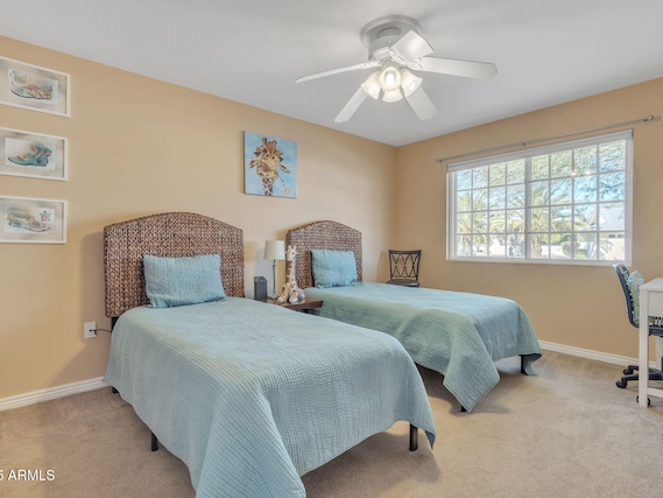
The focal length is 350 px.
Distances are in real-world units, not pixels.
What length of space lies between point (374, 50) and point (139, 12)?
140 cm

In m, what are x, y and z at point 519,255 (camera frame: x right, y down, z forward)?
(2.03, 0.08, 3.74)

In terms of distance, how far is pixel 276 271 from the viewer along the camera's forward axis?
3657 millimetres

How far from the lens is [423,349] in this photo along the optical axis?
244 centimetres

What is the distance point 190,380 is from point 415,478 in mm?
1099

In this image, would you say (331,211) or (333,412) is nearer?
(333,412)

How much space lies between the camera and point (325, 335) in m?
1.80

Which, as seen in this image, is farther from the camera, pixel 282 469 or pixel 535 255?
pixel 535 255

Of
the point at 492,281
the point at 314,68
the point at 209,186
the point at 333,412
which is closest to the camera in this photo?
the point at 333,412

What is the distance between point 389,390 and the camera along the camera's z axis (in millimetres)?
1691

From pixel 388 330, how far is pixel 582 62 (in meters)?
2.46

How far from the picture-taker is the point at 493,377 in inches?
89.7

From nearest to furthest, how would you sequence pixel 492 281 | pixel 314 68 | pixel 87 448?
1. pixel 87 448
2. pixel 314 68
3. pixel 492 281

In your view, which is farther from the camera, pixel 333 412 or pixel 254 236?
pixel 254 236

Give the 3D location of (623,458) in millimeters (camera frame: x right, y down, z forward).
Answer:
(1460, 1045, 1712)

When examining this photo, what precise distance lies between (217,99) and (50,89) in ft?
3.98

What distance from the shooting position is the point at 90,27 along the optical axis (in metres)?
2.28

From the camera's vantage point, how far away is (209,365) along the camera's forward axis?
1.43 metres

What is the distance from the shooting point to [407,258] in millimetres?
4751

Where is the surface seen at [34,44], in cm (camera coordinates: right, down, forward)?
(-203, -140, 250)

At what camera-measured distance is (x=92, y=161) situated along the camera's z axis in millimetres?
2699

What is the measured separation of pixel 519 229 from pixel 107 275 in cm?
383

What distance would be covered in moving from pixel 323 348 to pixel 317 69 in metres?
2.16
